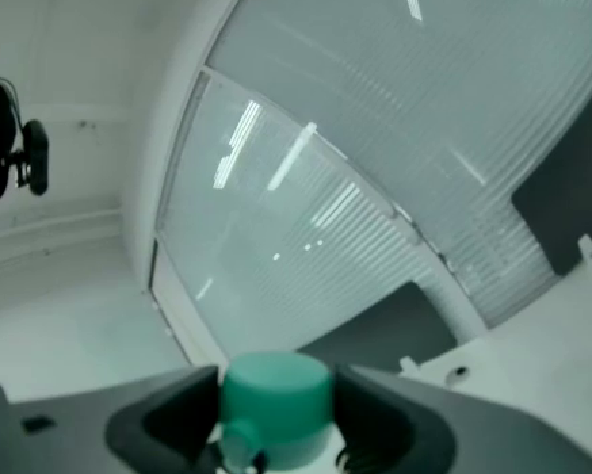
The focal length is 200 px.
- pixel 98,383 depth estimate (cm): 104.7
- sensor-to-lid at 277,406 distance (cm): 6.1
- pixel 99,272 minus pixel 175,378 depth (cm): 179.2
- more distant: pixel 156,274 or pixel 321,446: pixel 156,274
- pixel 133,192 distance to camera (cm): 176.4
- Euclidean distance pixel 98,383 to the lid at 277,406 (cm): 239.3
